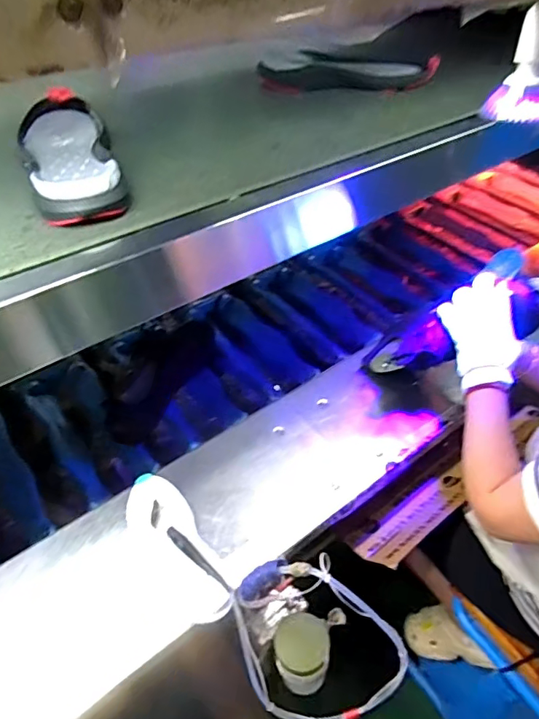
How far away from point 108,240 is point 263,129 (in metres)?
0.379

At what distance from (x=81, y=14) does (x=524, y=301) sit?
685mm

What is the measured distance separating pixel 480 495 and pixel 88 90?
0.866 meters

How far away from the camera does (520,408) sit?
1112mm

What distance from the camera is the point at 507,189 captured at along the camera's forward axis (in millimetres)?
1500

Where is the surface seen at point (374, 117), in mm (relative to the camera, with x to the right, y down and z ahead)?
(181, -420, 880)

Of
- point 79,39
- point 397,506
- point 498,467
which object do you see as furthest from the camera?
point 397,506

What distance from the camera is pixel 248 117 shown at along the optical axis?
2.787ft

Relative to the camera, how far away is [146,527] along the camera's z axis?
2.450 feet

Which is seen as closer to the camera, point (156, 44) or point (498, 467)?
point (156, 44)

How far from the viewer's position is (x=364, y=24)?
0.436 meters

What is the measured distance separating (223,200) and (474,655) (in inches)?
39.73

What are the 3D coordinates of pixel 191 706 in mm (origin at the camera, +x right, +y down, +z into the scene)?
(-175, 773, 1133)

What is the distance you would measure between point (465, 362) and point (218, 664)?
0.897 meters

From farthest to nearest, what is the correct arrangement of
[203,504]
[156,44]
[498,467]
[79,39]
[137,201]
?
[203,504] → [498,467] → [137,201] → [156,44] → [79,39]

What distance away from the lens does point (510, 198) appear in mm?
1480

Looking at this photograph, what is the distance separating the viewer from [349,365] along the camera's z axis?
102.0 centimetres

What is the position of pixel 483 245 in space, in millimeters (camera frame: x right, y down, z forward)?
(615, -328, 1461)

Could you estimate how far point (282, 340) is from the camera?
3.960 feet

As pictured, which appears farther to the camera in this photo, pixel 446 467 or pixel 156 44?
pixel 446 467

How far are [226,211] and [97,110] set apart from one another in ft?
1.079

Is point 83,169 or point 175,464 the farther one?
point 175,464

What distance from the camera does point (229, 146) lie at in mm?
778
